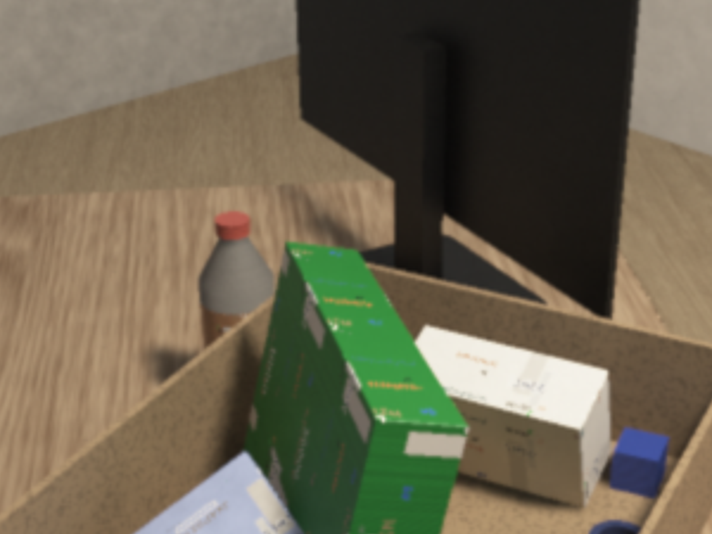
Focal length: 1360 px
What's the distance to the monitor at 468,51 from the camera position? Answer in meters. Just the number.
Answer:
1.272
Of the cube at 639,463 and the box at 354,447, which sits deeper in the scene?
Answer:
cube
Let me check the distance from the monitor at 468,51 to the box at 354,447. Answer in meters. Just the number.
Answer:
0.549
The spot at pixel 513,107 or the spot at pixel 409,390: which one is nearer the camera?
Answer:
spot at pixel 409,390
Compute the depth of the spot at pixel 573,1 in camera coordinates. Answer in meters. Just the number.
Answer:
1.116
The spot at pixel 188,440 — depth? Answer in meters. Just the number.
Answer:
1.111
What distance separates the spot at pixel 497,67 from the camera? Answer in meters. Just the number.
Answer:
1.237
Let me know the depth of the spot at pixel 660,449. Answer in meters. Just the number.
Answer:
1.113
